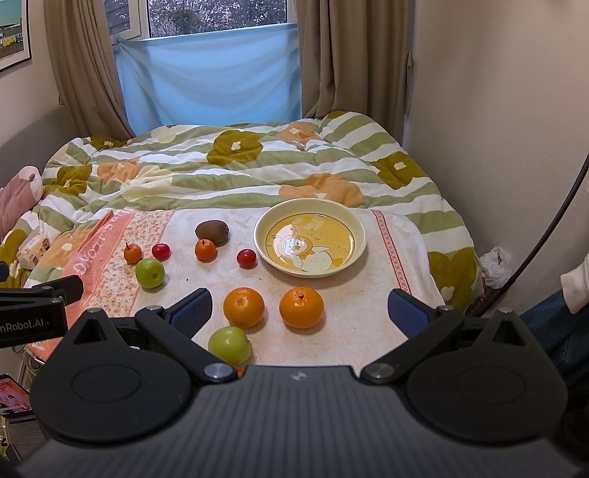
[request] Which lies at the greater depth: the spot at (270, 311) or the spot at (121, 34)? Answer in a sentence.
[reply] Between the spot at (270, 311) and the spot at (121, 34), the object deeper in the scene is the spot at (121, 34).
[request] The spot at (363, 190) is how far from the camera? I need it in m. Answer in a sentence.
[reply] Seen from the camera, the spot at (363, 190) lies at a depth of 0.94m.
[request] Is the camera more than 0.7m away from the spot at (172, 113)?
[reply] yes
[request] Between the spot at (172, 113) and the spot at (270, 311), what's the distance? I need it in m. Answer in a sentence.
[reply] As the crow flies, the spot at (172, 113) to the spot at (270, 311) is 1.60m.
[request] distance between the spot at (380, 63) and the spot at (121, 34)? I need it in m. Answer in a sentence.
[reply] The segment joining the spot at (380, 63) and the spot at (121, 34) has a length of 1.59m.
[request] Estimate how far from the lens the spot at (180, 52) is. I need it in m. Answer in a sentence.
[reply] The camera depth at the spot at (180, 52) is 1.29m.
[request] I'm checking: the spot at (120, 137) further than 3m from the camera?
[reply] no
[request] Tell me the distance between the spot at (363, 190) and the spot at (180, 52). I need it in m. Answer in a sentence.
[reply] The direct distance between the spot at (363, 190) and the spot at (180, 52) works out to 1.35m.
